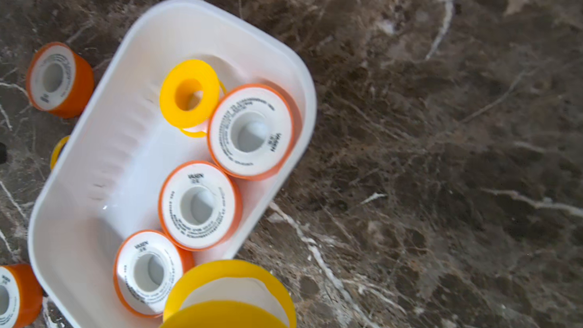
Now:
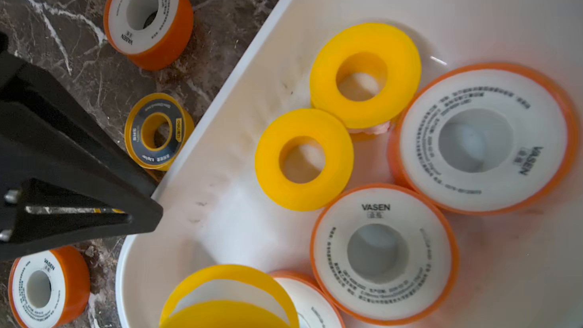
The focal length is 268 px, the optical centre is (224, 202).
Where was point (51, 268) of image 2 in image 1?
[8, 281]
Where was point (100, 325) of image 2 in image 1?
[53, 320]
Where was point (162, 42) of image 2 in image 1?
[69, 98]
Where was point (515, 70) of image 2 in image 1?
[264, 86]
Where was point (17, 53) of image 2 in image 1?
out of view
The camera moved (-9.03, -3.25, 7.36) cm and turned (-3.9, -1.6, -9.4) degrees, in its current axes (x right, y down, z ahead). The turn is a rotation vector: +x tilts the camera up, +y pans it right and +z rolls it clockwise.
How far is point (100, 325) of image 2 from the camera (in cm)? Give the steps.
In image 1: (53, 320)
Lens distortion: small, but non-square pixels can throw off triangulation
Estimated depth: about 24.0 cm
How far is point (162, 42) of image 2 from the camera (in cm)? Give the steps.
In image 1: (69, 98)
Lens distortion: small, but non-square pixels can throw off triangulation
Estimated depth: about 20.5 cm
